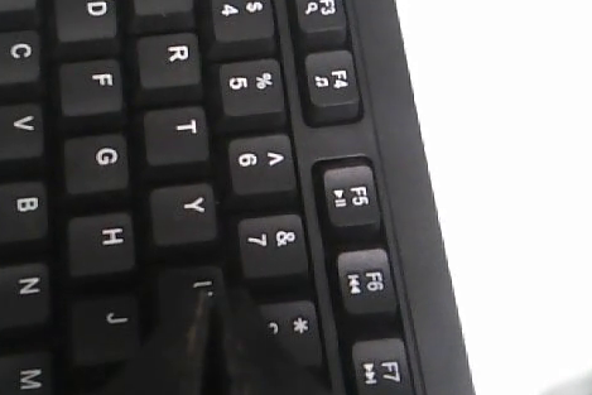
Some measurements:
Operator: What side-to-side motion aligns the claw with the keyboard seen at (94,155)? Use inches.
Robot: 1.1 in to the left
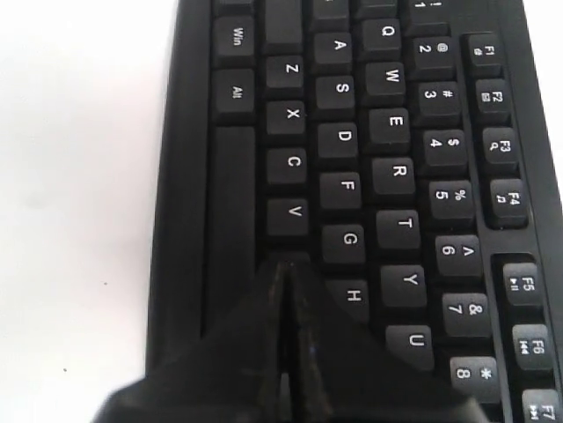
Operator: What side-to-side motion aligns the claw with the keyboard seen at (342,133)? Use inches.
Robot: 0.9 in to the right
